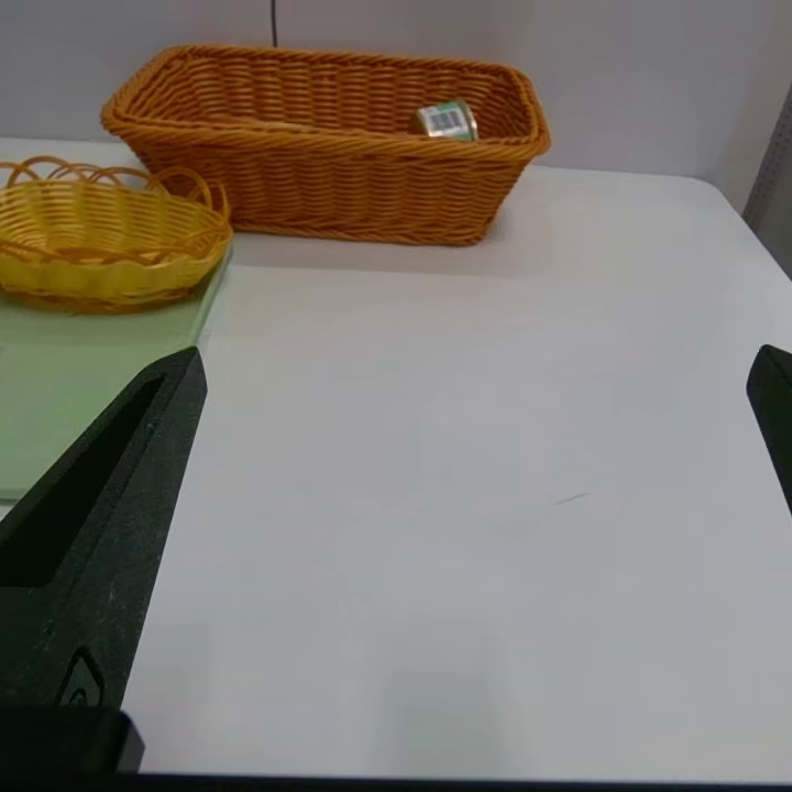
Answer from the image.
<question>Hooking the small oval yellow wicker basket @ (76, 235) and towing it leftward across the picture would take it which way, toward the centre or away from the centre?</question>
<answer>Away from the centre</answer>
<question>To move the small oval yellow wicker basket @ (76, 235) toward the frame edge it is already nearest, should the wrist yaw right or left?</question>
<answer>Right</answer>
